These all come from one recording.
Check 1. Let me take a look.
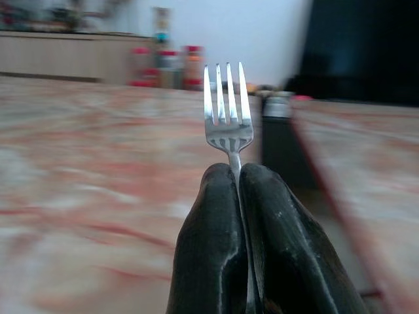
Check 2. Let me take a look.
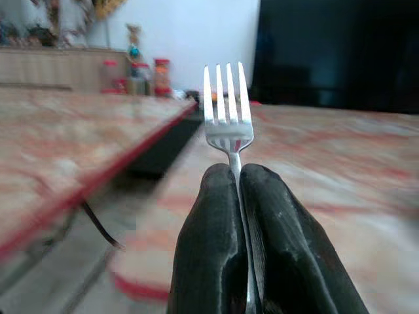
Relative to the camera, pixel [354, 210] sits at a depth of 32 cm.
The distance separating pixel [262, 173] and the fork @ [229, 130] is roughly 5 cm.
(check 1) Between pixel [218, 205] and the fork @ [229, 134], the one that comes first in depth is pixel [218, 205].
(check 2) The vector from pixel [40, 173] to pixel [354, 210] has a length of 41 cm.
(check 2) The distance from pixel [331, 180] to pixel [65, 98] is 90 cm.
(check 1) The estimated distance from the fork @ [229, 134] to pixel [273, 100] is 84 cm.
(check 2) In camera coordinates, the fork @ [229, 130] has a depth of 13 cm.
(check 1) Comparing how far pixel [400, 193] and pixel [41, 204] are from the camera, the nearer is pixel [41, 204].
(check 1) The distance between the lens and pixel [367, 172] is 40 cm.
